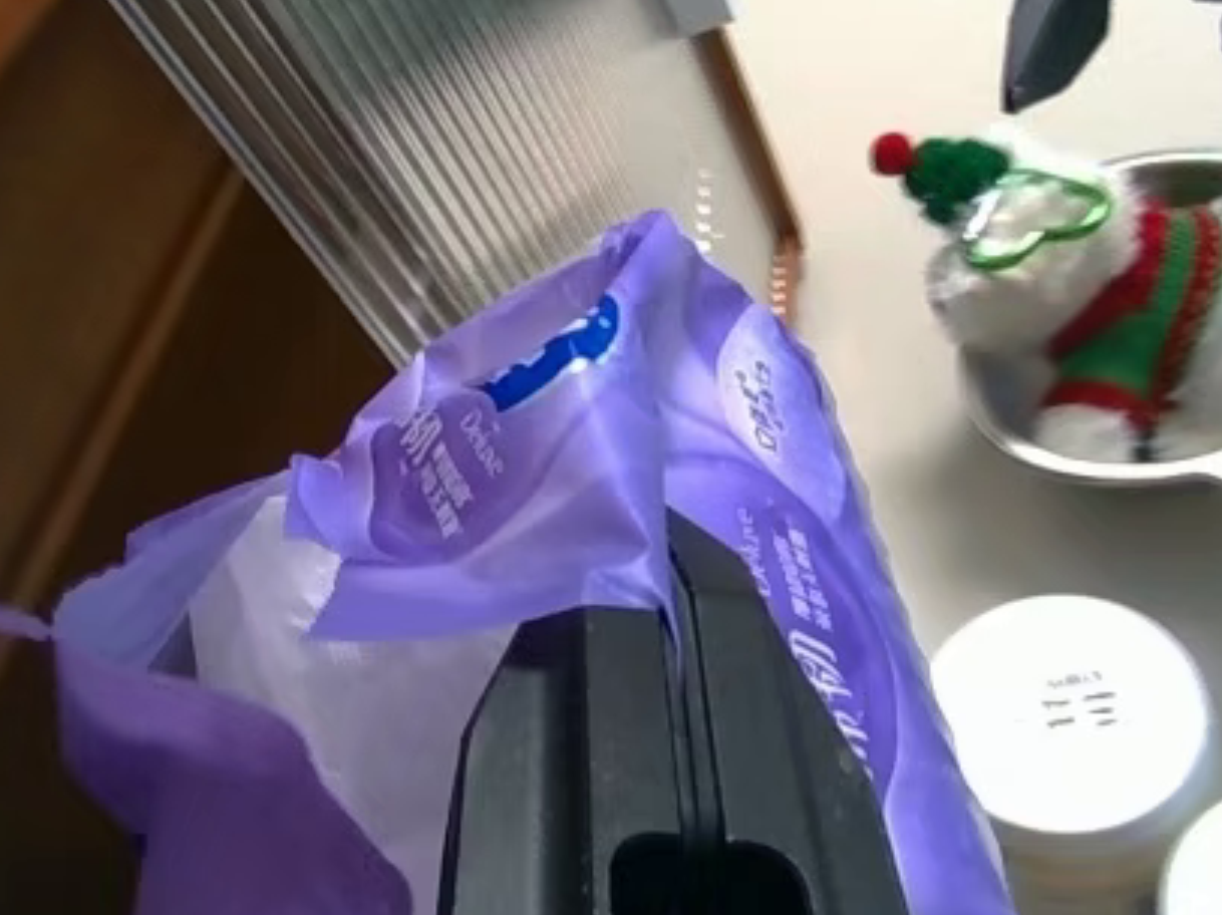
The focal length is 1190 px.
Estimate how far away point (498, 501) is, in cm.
11.2
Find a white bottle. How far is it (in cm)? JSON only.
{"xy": [1079, 711], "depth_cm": 25.0}
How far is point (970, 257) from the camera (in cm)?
38.2
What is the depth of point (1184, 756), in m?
0.235
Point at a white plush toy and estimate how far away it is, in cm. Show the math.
Position in the image: (1184, 320)
Endpoints: (1051, 451), (1131, 192)
Size in the image = √((1131 - 1051)² + (451 - 192)²) = 271 px
Real size ≈ 8.7 cm
Distance = focal length · real size / size in the image = 1190 · 8.7 / 271 = 38.2 cm
